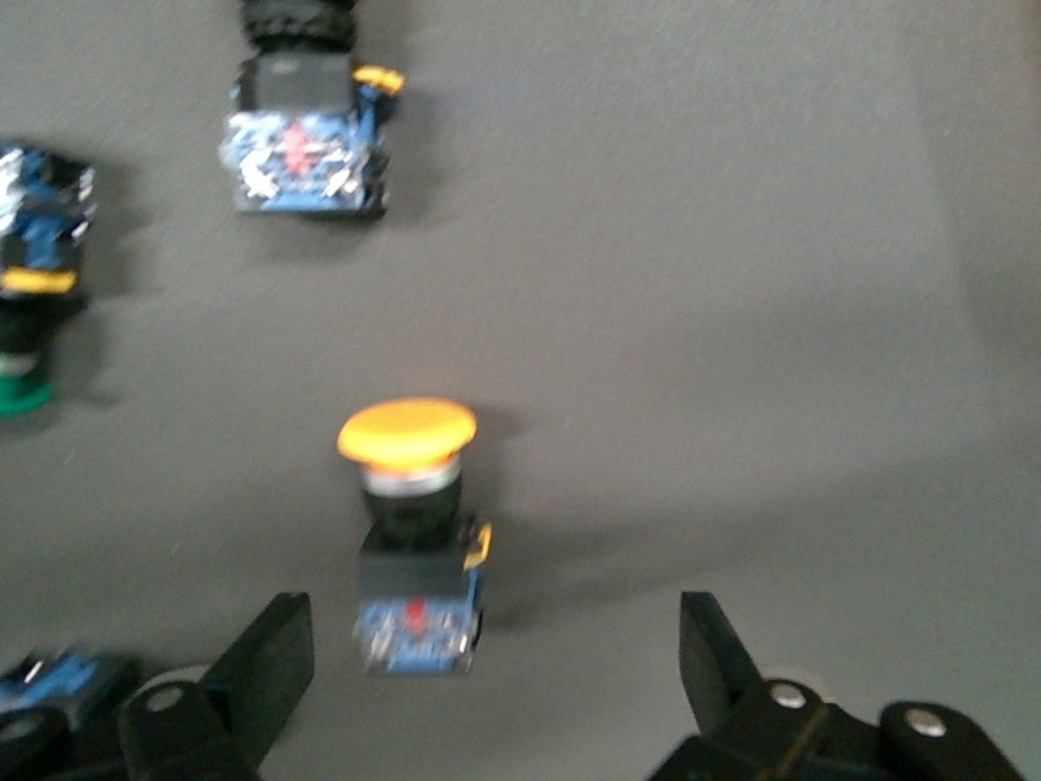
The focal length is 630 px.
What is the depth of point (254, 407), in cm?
20.4
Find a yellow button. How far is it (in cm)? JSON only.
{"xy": [402, 435], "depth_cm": 17.3}
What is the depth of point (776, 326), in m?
0.20
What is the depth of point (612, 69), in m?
0.18
